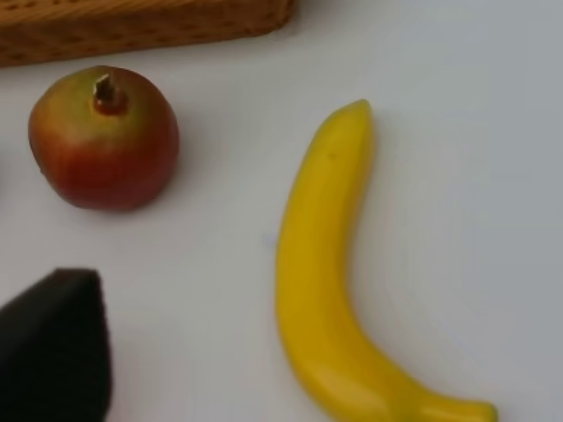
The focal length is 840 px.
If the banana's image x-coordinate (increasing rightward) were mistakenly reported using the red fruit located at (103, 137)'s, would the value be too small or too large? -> Too small
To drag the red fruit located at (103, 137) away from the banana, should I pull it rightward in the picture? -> No
